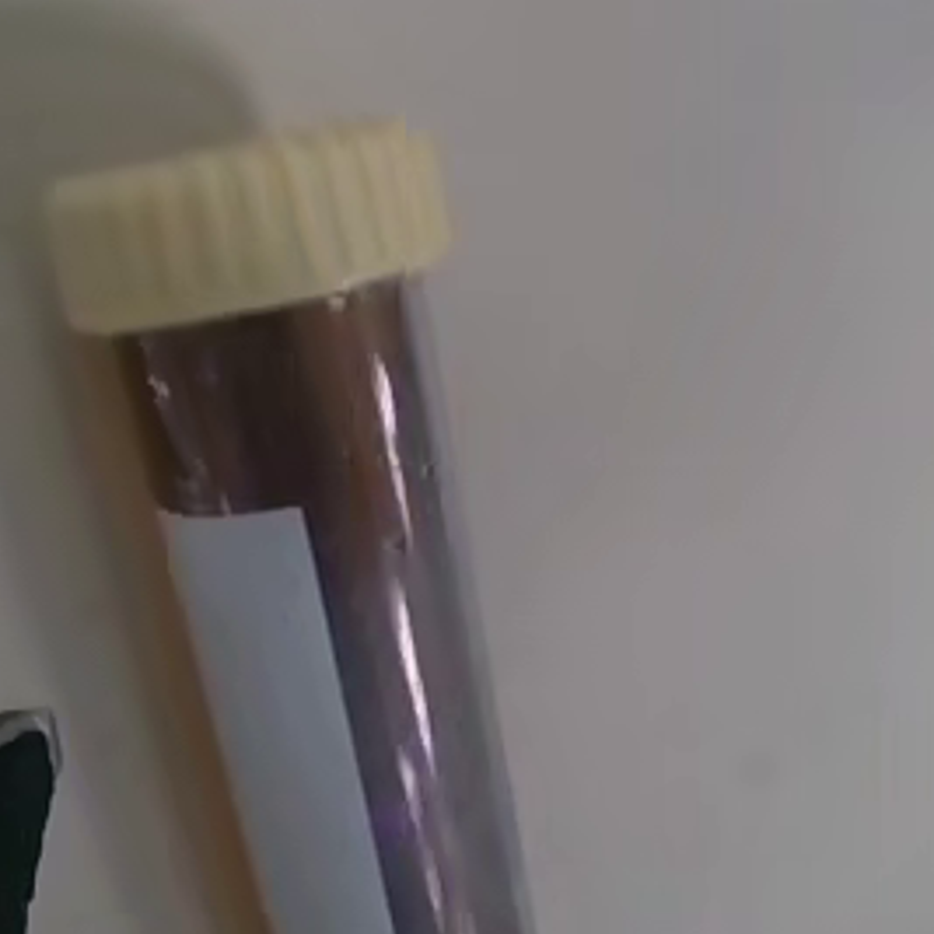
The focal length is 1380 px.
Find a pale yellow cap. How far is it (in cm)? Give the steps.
Pixel: (292, 215)
Edges: (233, 149), (266, 311)
Apparent size = sqrt((266 - 233)^2 + (311 - 149)^2) = 165 px
Actual size: about 1.4 cm
Distance = focal length * actual size / apparent size = 1380 * 1.4 / 165 = 11.7 cm
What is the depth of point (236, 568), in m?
0.13
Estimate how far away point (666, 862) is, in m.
0.19
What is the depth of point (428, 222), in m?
0.13
